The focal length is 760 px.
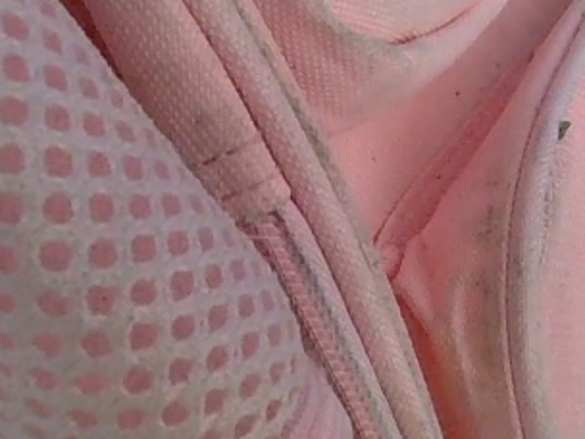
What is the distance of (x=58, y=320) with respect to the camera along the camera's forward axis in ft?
0.185

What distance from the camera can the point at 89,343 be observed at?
57mm

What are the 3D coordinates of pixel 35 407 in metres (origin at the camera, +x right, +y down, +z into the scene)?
(-0.020, 0.015, 0.059)

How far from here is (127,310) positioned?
0.058 m

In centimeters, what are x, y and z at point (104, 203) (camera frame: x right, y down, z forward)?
(-1.5, -0.1, 5.9)

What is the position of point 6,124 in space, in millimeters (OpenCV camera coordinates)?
(-21, -7, 54)

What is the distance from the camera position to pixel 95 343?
0.188 feet

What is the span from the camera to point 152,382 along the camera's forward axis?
0.195ft

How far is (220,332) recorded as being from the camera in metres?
0.064

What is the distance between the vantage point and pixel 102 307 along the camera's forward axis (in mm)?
57

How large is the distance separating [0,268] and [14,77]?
1.4 centimetres

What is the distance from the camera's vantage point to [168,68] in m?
0.086

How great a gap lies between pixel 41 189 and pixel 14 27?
12 millimetres

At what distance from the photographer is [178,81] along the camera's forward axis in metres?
0.086
